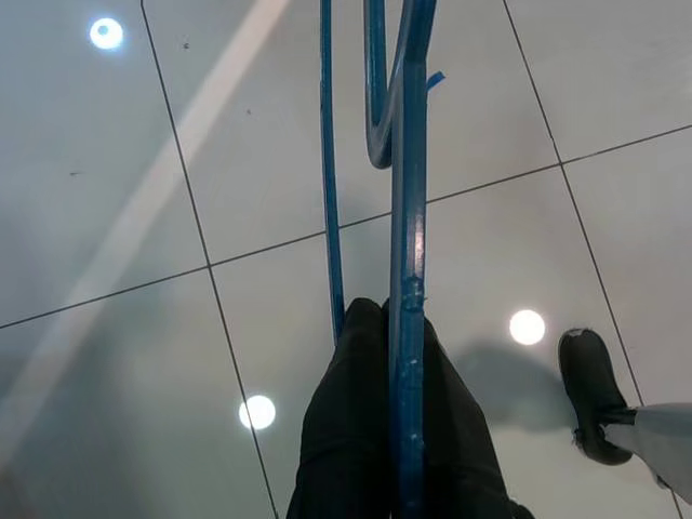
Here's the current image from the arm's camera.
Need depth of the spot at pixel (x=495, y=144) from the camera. ~627 millimeters
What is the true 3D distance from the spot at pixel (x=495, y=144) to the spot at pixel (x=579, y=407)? ~377 millimeters
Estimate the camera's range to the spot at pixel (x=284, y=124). ~639 millimeters
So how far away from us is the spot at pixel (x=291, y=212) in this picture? ~629 millimeters
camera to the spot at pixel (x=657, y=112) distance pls ~629 millimeters
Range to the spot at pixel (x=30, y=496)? ~601 millimeters
